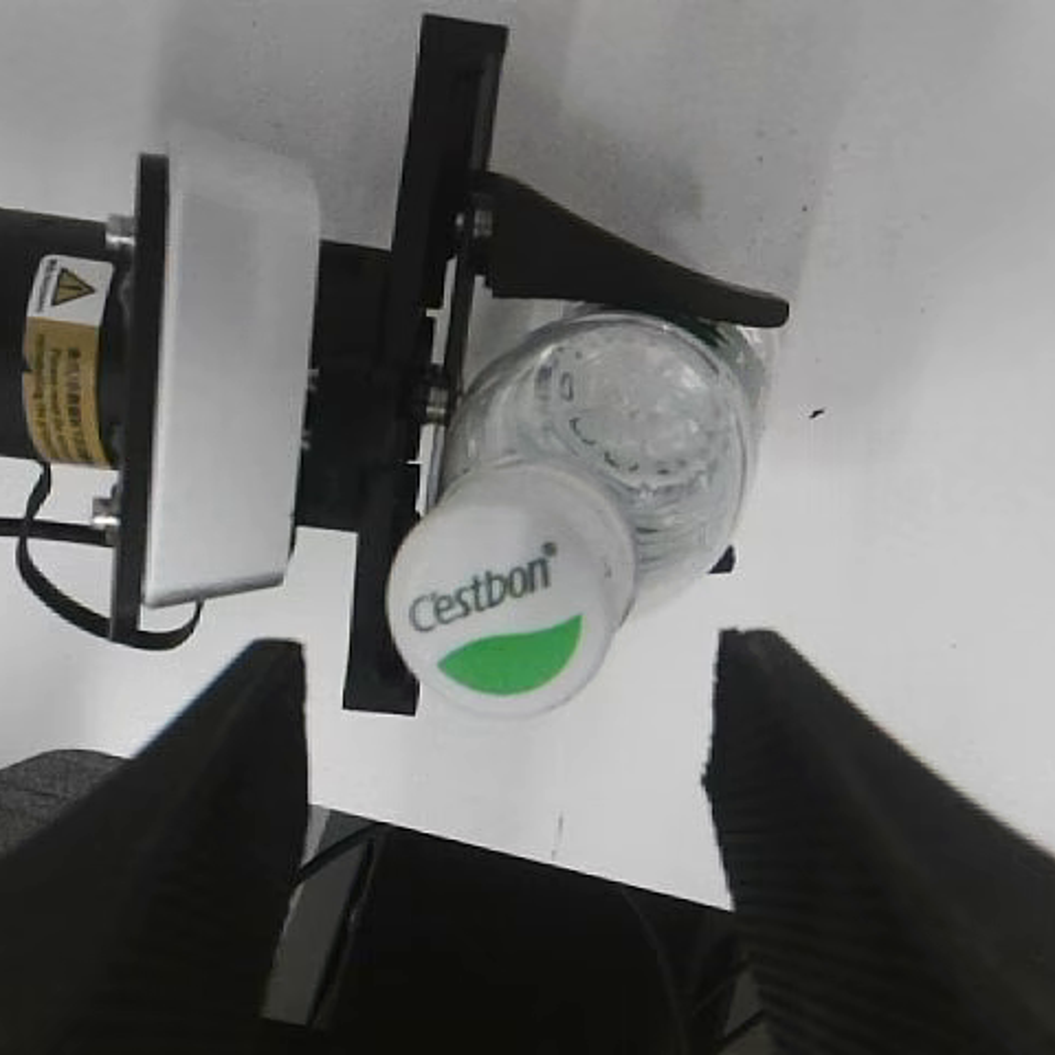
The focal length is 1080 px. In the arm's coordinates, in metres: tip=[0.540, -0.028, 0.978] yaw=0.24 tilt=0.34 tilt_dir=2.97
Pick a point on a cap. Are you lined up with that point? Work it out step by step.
Cap: pixel (500, 607)
Going straight down, the gripper lands at: (560, 635)
Gap right in the picture ≈ -0.009 m
Gap up in the picture ≈ 0.003 m
Picture right, in the arm's axes = (cos(yaw), sin(yaw)) = (cos(0.24), sin(0.24)) = (0.971, 0.238)
Picture up, in the arm's axes = (-sin(yaw), cos(yaw)) = (-0.238, 0.971)
Move = gap right * picture right + gap up * picture up = -0.009 * (0.971, 0.238) + 0.003 * (-0.238, 0.971) = (-0.009, 0.001) m
Goal = tip + move = (0.540, -0.028) + (-0.009, 0.001) = (0.531, -0.027) m
Distance to move = sqrt((-0.009)^2 + 0.001^2) = 0.009 m
Lined up (within 0.02 m)? 0.009 < 0.02, so yes
